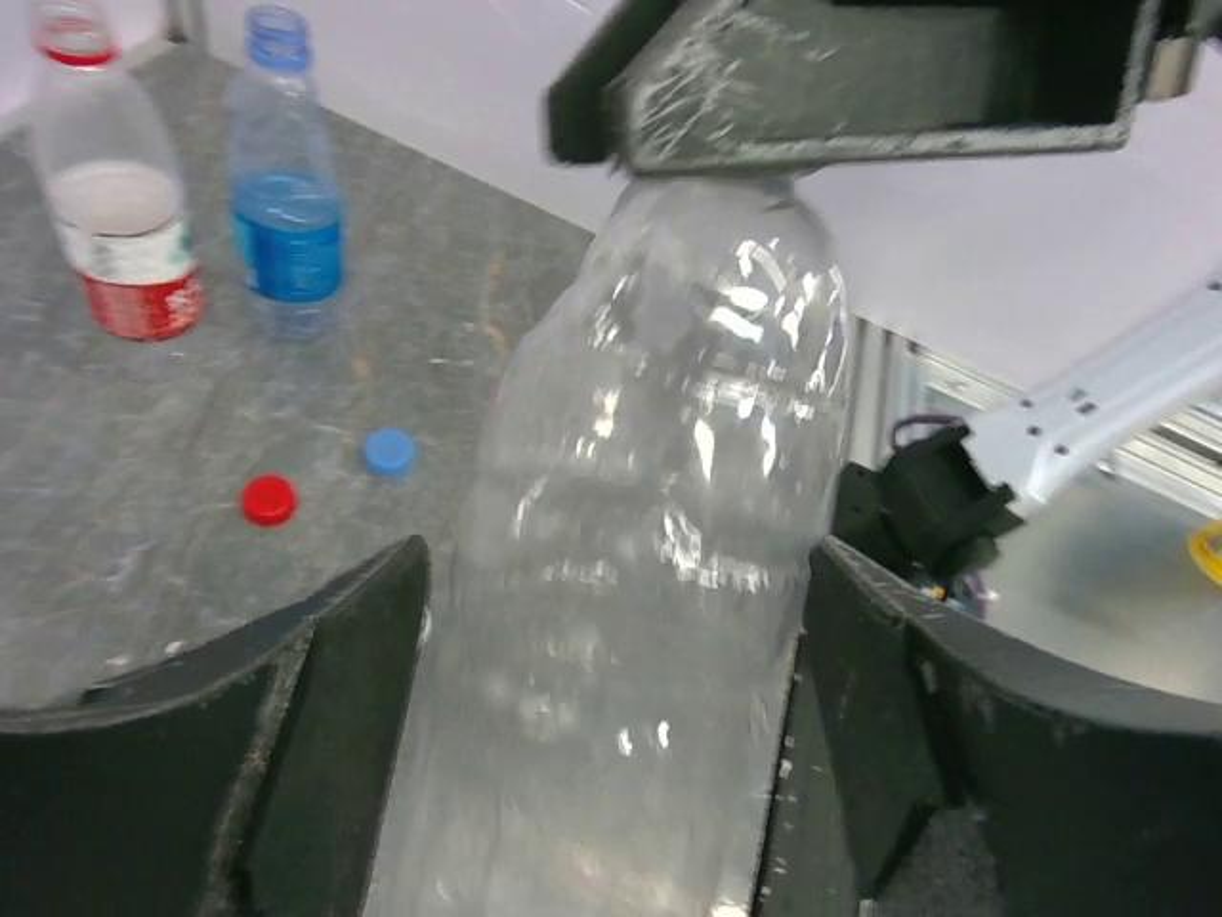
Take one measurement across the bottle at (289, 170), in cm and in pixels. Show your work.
Real span ≈ 5.8 cm
Opposite edges: (230, 176), (331, 167)
Span in the image = √((331 − 230)² + (176 − 167)²) = 101 px
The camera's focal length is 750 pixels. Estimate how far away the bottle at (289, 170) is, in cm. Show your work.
Depth = focal length × real span ÷ span in the image = 750 × 5.8 ÷ 101 = 43.1 cm
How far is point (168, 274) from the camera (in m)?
0.427
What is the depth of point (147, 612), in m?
0.410
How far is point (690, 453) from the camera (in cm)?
11.3
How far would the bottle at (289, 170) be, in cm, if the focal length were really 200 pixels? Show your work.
Depth = focal length × real span ÷ span in the image = 200 × 5.8 ÷ 101 = 11.5 cm
